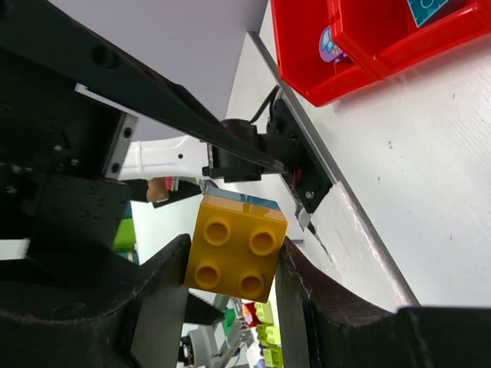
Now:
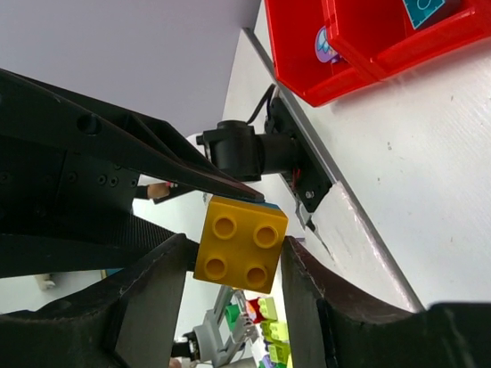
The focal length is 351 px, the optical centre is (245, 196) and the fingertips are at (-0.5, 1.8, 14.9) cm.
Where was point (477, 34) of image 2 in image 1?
[479, 30]
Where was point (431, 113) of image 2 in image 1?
[432, 111]
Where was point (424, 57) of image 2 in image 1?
[426, 54]
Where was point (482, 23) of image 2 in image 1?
[485, 18]
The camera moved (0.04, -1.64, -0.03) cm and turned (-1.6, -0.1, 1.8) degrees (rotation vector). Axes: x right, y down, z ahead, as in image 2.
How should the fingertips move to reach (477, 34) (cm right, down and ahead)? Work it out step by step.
In image 1: (479, 30)
Lens distortion: small
Without the rotation = (479, 30) rotated by (1.6, 0.1, -1.8) degrees = (478, 10)
Disparity in y = 10 − 34 = -24 px
Pixels from centre = 10 − 196 = -186 px
Depth = (focal length × move down − pixels from centre × move ahead) ÷ disparity = (351 × (-1.64) − (-186) × (-0.03)) ÷ (-24) = (-575.64 − 5.58) ÷ (-24) = -581.22 ÷ (-24) = 24.2 cm
Right of the camera ≈ 16.2 cm
Down from the camera ≈ -11.4 cm
From the fingertips = (right, down, depth) − fingertips = (16.2, -11.4, 24.2) − (-0.5, 1.8, 14.9) = (16.7, -13.2, 9.3) cm
Between the fingers? no
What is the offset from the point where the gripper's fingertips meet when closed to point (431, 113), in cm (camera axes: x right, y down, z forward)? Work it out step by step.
In image 1: (432, 111)
Lens distortion: small
Without the rotation = (432, 111) rotated by (1.6, 0.1, -1.8) degrees = (431, 95)
Disparity in y = 95 − 113 = -18 px
Pixels from centre = 95 − 196 = -101 px
Depth = (focal length × move down − pixels from centre × move ahead) ÷ disparity = (351 × (-1.64) − (-101) × (-0.03)) ÷ (-18) = (-575.64 − 3.03) ÷ (-18) = -578.67 ÷ (-18) = 32.1 cm
Right of the camera ≈ 17.2 cm
Down from the camera ≈ -7.7 cm
From the fingertips = (right, down, depth) − fingertips = (17.2, -7.7, 32.1) − (-0.5, 1.8, 14.9) = (17.7, -9.5, 17.2) cm
Between the fingers? no
